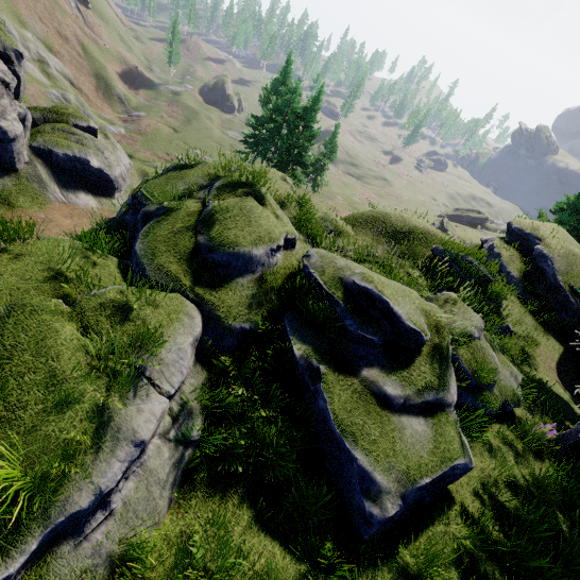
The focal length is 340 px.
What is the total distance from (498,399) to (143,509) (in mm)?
9538

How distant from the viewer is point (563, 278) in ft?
57.5

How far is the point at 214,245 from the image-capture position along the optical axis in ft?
25.9

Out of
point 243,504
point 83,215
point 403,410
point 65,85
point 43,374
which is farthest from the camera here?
point 65,85

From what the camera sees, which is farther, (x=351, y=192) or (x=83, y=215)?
(x=351, y=192)

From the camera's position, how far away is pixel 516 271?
61.4ft

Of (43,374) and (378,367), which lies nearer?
(43,374)

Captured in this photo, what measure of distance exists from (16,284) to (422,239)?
50.9 ft

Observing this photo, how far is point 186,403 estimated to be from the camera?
6.53 metres

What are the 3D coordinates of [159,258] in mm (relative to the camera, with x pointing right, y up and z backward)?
(-2956, 701, -7550)

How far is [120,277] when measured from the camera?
7.32m

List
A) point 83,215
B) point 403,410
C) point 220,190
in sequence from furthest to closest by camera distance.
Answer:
point 83,215
point 220,190
point 403,410

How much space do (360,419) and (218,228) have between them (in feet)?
17.4

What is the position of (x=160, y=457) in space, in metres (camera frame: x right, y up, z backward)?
(-2.28, -2.94, -5.74)

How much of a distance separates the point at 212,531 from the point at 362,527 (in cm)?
263

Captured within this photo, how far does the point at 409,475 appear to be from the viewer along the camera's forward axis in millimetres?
6194

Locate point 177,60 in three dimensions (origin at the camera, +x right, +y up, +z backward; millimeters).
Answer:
(-24836, 50345, -75452)

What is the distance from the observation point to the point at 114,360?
517 centimetres

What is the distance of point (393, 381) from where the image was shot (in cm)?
722

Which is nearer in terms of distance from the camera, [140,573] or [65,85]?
[140,573]

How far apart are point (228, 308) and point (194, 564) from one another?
15.4 ft

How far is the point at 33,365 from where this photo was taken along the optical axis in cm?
445

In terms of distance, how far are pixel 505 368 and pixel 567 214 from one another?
25530mm
